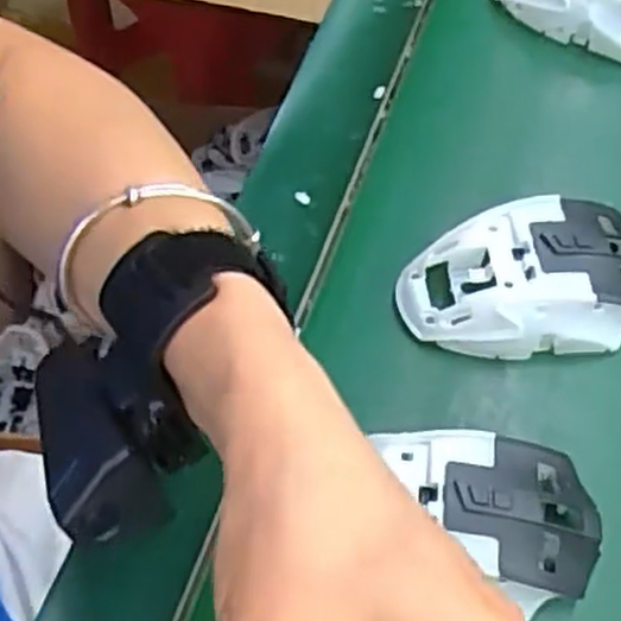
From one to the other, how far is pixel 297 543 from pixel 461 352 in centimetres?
20.7

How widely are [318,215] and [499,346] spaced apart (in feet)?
0.359

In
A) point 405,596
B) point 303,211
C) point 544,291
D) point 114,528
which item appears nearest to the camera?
point 405,596

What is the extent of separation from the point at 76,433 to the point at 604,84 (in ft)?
1.149

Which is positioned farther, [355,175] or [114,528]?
[355,175]

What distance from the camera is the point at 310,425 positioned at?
226mm

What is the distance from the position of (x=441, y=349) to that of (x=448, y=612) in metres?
0.207

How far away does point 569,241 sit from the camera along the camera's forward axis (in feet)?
1.238

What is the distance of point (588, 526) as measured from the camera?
13.36 inches

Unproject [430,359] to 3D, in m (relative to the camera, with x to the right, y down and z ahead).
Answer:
(0.054, 0.022, 0.401)

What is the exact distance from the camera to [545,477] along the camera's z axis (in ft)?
1.136

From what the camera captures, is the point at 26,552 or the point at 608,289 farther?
the point at 26,552

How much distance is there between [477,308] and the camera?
0.378 m

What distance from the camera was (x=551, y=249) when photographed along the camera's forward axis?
14.91 inches

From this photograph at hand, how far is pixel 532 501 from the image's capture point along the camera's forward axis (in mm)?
335

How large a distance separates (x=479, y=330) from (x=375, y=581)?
0.640ft

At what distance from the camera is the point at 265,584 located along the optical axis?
7.87 inches

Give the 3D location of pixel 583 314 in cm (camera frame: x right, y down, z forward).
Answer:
(11.6, 0.1, 37.6)

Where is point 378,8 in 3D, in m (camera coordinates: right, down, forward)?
(0.038, -0.171, 0.497)

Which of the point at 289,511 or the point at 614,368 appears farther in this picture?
the point at 614,368

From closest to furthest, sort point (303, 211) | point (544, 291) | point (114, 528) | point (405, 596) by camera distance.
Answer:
point (405, 596) < point (114, 528) < point (544, 291) < point (303, 211)

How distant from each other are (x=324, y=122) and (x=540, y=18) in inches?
5.47

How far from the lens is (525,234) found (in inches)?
15.17
